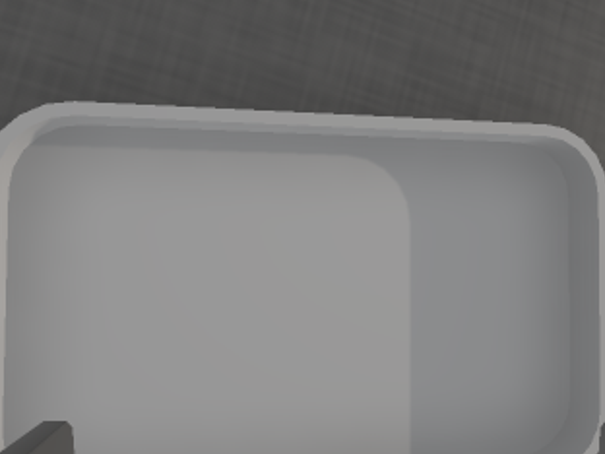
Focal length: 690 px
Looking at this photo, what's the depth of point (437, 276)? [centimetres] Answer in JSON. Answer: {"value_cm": 37.4}
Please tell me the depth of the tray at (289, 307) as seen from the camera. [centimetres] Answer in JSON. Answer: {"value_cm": 35.9}
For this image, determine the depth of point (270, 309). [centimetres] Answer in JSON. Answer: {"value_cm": 35.7}
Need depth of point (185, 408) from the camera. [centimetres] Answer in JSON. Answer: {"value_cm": 35.0}
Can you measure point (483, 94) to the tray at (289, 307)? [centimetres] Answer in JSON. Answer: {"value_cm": 16.1}
